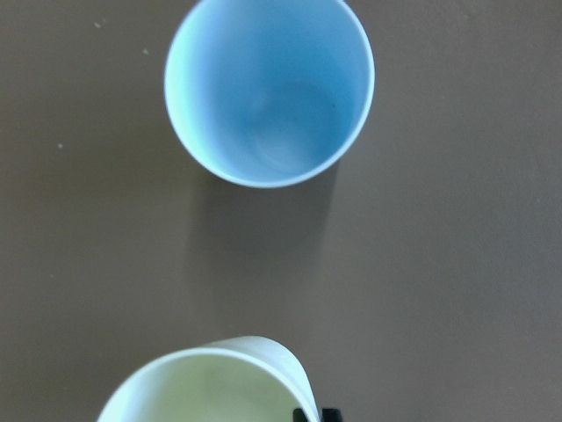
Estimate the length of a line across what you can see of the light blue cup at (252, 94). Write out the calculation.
Real span ≈ 7.7 cm
Endpoints: (165, 94), (372, 94)
Apparent span = 372 - 165 = 207 px
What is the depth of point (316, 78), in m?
0.219
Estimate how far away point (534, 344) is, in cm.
20.9
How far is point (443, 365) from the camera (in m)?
0.216
